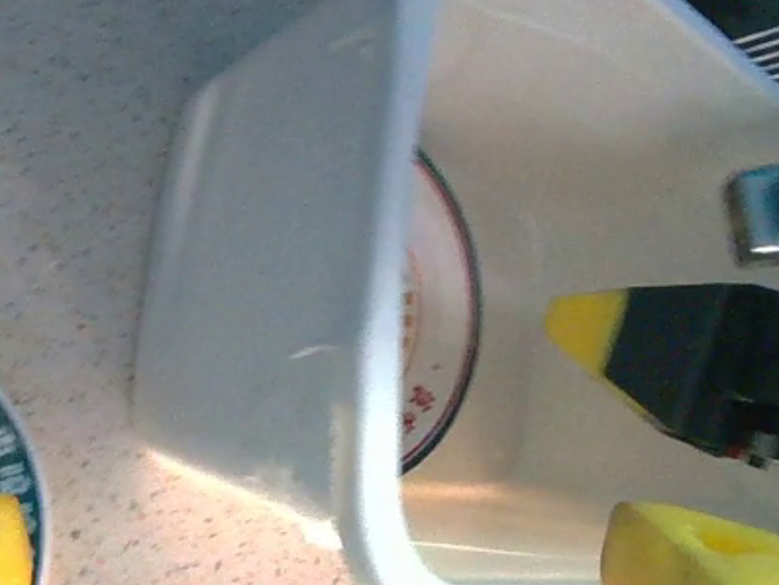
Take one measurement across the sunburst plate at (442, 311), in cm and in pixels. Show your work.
Actual span ≈ 13.9 cm
Edges: (439, 443), (442, 182)
Span in pixels = √((442 - 439)² + (443 - 182)²) = 261 px
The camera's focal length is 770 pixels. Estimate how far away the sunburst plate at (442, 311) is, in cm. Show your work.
Depth = focal length × actual span / span in pixels = 770 × 13.9 / 261 = 41.0 cm
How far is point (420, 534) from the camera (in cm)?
41.9
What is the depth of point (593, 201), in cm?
46.0
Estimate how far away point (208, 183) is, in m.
0.317
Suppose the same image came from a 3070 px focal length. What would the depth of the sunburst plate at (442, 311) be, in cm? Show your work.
Depth = focal length × actual span / span in pixels = 3070 × 13.9 / 261 = 163.5 cm
